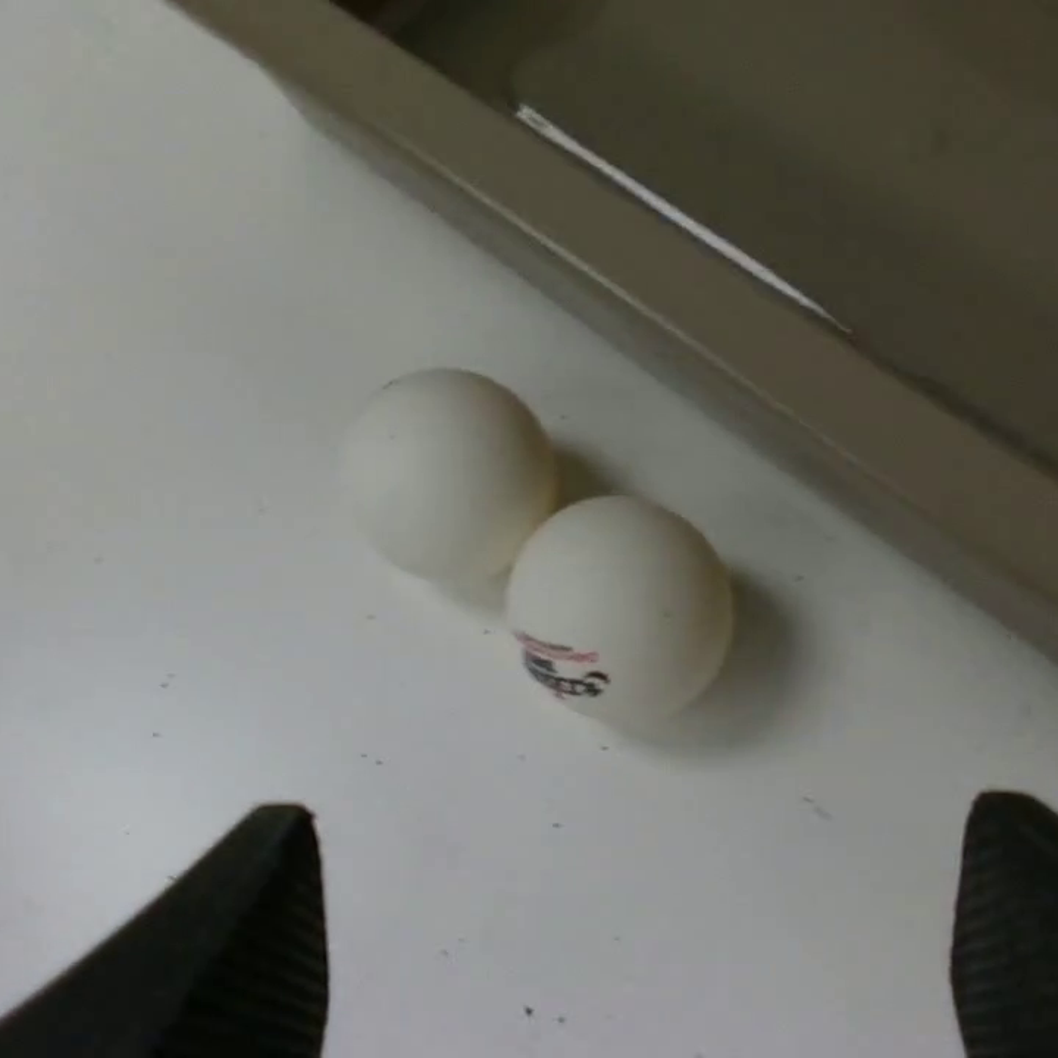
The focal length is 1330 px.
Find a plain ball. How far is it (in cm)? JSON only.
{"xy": [447, 472], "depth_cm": 23.7}
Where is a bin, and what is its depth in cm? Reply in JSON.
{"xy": [873, 472], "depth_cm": 17.3}
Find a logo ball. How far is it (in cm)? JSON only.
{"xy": [619, 610], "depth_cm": 22.3}
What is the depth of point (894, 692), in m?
0.254
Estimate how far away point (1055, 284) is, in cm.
28.6
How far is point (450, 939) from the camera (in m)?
0.238
